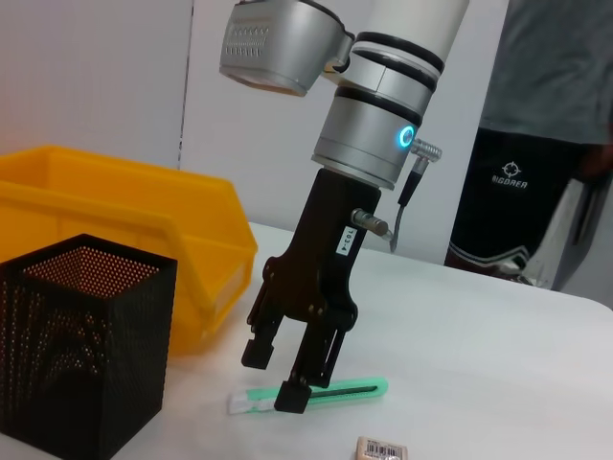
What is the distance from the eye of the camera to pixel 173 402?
41.1 cm

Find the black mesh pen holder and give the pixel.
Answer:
(82, 355)

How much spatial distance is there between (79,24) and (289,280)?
1.480 feet

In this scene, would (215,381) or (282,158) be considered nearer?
(215,381)

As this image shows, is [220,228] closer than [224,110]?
Yes

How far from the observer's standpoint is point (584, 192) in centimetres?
190.6

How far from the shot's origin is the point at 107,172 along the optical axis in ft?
1.806

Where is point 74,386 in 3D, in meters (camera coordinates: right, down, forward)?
(-0.124, 0.085, 0.325)

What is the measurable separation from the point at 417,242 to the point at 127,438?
541mm

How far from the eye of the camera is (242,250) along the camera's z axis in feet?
1.791

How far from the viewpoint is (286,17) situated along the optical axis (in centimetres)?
29.6

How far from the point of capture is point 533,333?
61.3cm

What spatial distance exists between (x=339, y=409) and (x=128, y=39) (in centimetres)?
47.2

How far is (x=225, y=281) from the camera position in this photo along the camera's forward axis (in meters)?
0.470

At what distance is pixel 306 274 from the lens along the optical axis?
0.356m

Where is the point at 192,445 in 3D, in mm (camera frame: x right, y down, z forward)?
(-67, 134, 371)

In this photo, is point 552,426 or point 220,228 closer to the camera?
point 552,426

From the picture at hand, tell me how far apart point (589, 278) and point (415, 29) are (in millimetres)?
1829
